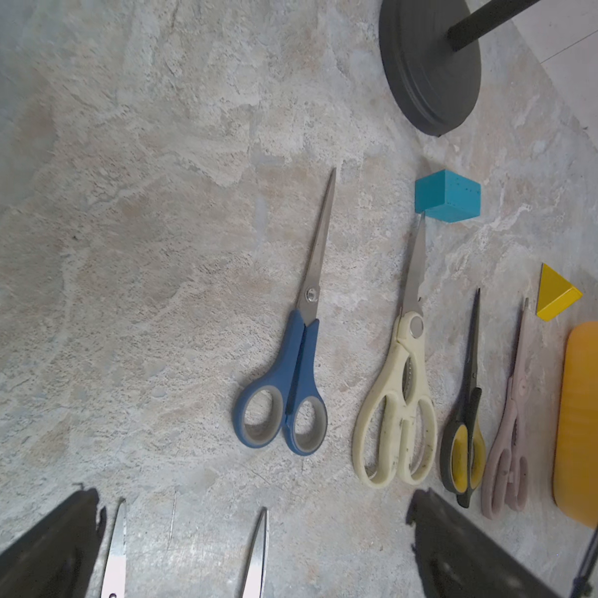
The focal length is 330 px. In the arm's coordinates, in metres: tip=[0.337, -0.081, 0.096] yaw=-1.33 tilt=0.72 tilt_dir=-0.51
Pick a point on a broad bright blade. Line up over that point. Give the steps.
Broad bright blade: at (115, 557)
Spot straight below the gripper: (169, 426)
Error right in the image: about -0.024 m
Error up in the image: about -0.053 m
Image right, in the arm's axes = (cos(yaw), sin(yaw)) = (cos(-1.33), sin(-1.33)) = (0.238, -0.971)
Image up, in the arm's axes = (-sin(yaw), cos(yaw)) = (0.971, 0.238)
Move = error right * image right + error up * image up = -0.024 * (0.238, -0.971) + (-0.053) * (0.971, 0.238) = (-0.057, 0.011) m
Target = tip + move = (0.337, -0.081) + (-0.057, 0.011) = (0.280, -0.070) m
Length of the move = sqrt((-0.057)^2 + 0.011^2) = 0.058 m
Lined up before moving (within 0.02 m)? 0.058 >= 0.02, so no
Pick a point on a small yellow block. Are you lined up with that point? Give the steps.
Small yellow block: at (557, 291)
Spot straight below the gripper: (169, 426)
Error right in the image: about 0.420 m
Error up in the image: about 0.082 m
Image right, in the arm's axes = (cos(yaw), sin(yaw)) = (cos(-1.33), sin(-1.33)) = (0.238, -0.971)
Image up, in the arm's axes = (-sin(yaw), cos(yaw)) = (0.971, 0.238)
Move = error right * image right + error up * image up = 0.420 * (0.238, -0.971) + 0.082 * (0.971, 0.238) = (0.180, -0.388) m
Target = tip + move = (0.337, -0.081) + (0.180, -0.388) = (0.517, -0.469) m
Length of the move = sqrt(0.180^2 + (-0.388)^2) = 0.428 m
Lined up (within 0.02 m)? 0.428 >= 0.02, so no
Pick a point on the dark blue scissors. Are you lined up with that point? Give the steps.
Dark blue scissors: at (288, 382)
Spot straight below the gripper: (169, 426)
Error right in the image: about 0.067 m
Error up in the image: about 0.017 m
Image right, in the arm's axes = (cos(yaw), sin(yaw)) = (cos(-1.33), sin(-1.33)) = (0.238, -0.971)
Image up, in the arm's axes = (-sin(yaw), cos(yaw)) = (0.971, 0.238)
Move = error right * image right + error up * image up = 0.067 * (0.238, -0.971) + 0.017 * (0.971, 0.238) = (0.032, -0.061) m
Target = tip + move = (0.337, -0.081) + (0.032, -0.061) = (0.369, -0.142) m
Length of the move = sqrt(0.032^2 + (-0.061)^2) = 0.069 m
Lined up (within 0.02 m)? 0.069 >= 0.02, so no
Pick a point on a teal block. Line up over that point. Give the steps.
Teal block: at (447, 194)
Spot straight below the gripper: (169, 426)
Error right in the image: about 0.197 m
Error up in the image: about 0.138 m
Image right, in the arm's axes = (cos(yaw), sin(yaw)) = (cos(-1.33), sin(-1.33)) = (0.238, -0.971)
Image up, in the arm's axes = (-sin(yaw), cos(yaw)) = (0.971, 0.238)
Move = error right * image right + error up * image up = 0.197 * (0.238, -0.971) + 0.138 * (0.971, 0.238) = (0.181, -0.158) m
Target = tip + move = (0.337, -0.081) + (0.181, -0.158) = (0.518, -0.239) m
Length of the move = sqrt(0.181^2 + (-0.158)^2) = 0.240 m
Lined up before moving (within 0.02 m)? 0.240 >= 0.02, so no
